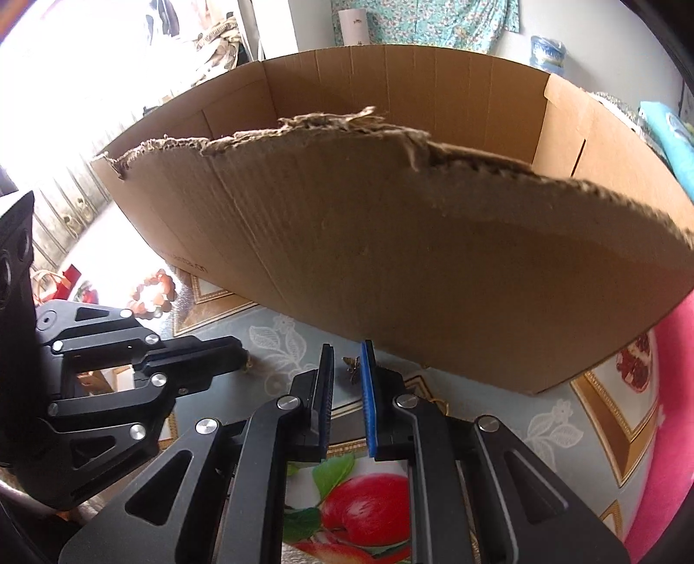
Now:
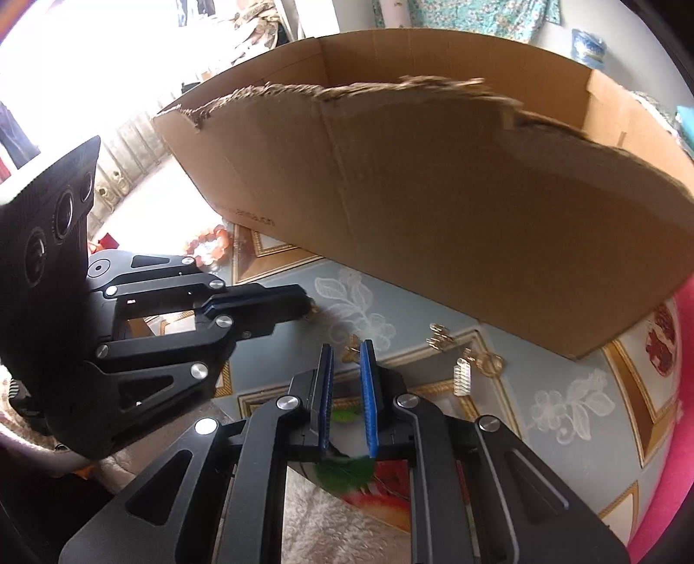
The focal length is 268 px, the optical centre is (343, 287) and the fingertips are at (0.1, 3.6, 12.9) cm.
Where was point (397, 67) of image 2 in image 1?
[337, 87]
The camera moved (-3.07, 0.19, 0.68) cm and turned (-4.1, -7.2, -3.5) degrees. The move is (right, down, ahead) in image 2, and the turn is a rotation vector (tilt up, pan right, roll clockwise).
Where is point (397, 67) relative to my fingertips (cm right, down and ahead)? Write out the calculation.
Same point in image 1: (337, 87)
Lens distortion: too large to triangulate
Depth by eye ≈ 19.1 cm
Right of the camera ≈ 5.3 cm
Down from the camera ≈ -21.4 cm
From the fingertips = (right, down, depth) − fingertips = (5.3, -21.4, 19.1) − (0.1, 3.6, 12.9) = (5.2, -25.0, 6.2) cm
Between the fingers? no
